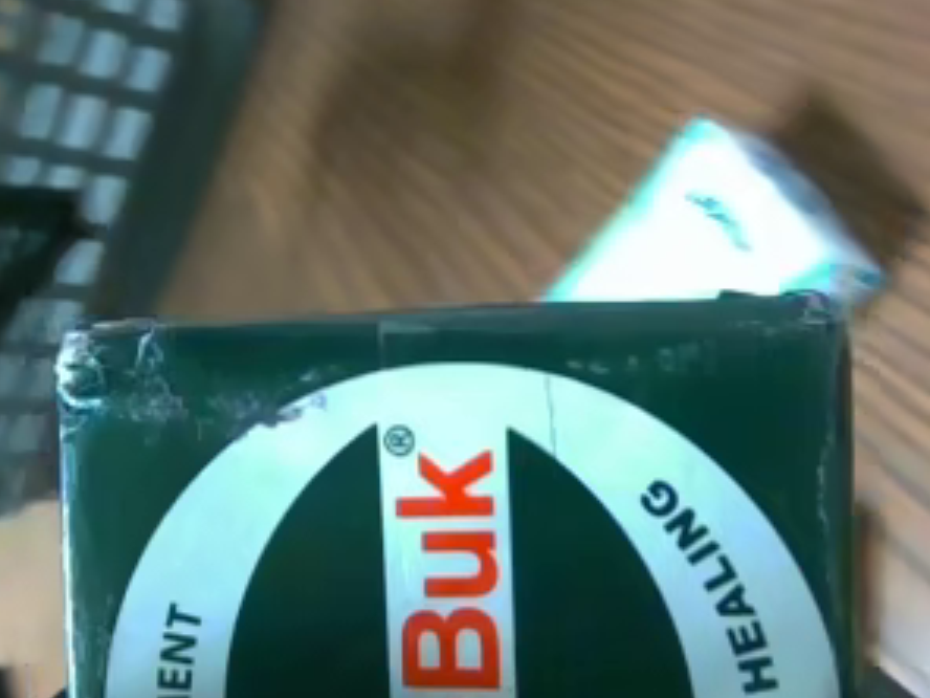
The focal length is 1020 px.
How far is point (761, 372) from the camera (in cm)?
7.2
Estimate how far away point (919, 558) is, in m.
0.210
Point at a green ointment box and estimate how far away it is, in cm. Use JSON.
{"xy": [460, 633], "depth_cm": 7.4}
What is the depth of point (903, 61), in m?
0.229
